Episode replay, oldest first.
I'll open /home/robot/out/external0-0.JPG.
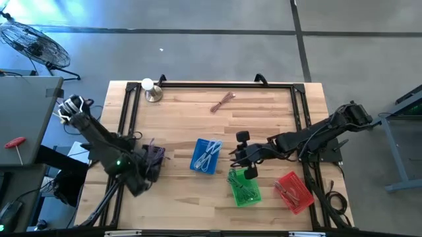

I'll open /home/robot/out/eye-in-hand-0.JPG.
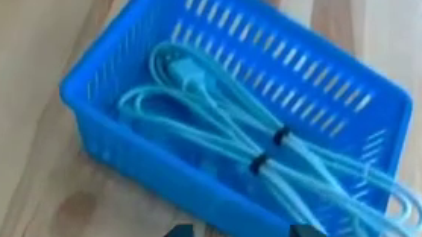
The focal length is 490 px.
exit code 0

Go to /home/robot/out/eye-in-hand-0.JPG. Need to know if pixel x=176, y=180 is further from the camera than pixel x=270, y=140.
No
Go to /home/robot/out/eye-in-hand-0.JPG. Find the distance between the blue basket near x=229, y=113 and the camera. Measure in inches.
10.6 inches
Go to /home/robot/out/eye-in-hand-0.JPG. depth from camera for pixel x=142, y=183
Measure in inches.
9.9 inches
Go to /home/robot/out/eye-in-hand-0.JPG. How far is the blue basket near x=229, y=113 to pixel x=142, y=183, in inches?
2.4 inches
